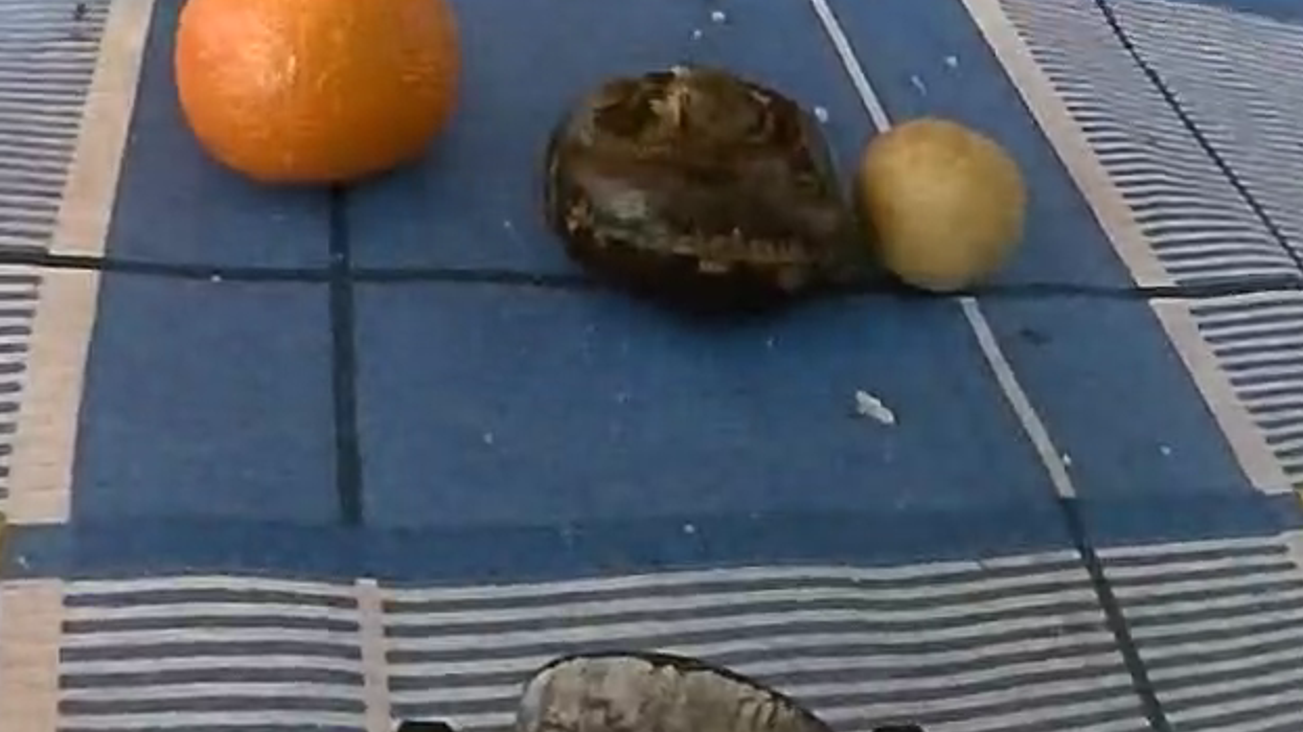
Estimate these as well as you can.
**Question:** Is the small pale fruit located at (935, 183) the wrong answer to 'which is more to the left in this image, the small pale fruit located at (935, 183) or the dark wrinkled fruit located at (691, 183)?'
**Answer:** yes

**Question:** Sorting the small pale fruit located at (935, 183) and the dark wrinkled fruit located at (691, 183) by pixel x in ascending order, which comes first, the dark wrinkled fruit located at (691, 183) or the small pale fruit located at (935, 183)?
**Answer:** the dark wrinkled fruit

